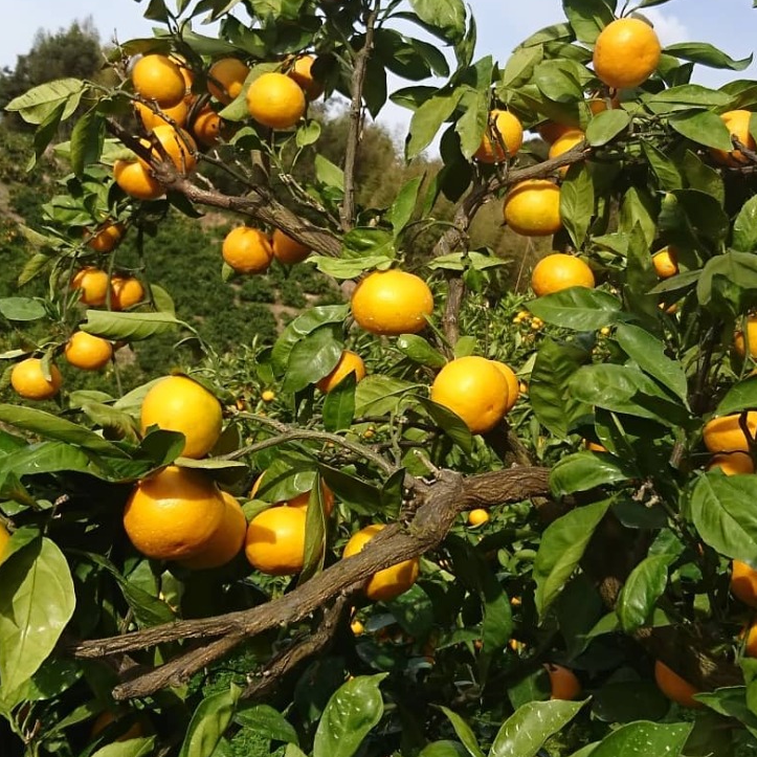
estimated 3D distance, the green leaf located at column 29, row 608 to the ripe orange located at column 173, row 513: 114 mm
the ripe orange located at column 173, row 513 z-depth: 763 mm
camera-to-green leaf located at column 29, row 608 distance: 707 mm
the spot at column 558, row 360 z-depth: 932 mm
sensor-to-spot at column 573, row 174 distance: 1100 mm
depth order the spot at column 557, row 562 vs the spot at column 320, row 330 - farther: the spot at column 320, row 330
